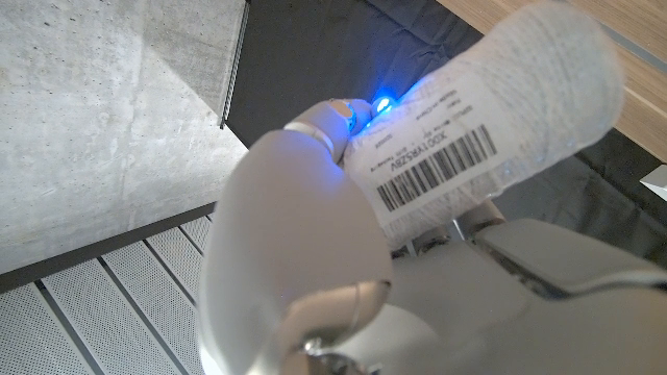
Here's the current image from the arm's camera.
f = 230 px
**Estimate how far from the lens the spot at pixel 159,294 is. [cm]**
Roughly 119.0 cm from the viewpoint.

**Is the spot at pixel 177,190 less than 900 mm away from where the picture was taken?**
No

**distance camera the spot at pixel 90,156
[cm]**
91.3 cm or so.

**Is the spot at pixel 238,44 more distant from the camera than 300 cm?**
No

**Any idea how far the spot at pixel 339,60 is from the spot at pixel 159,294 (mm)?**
Straight line: 1339 mm.

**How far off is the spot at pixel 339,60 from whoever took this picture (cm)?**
83.1 cm.

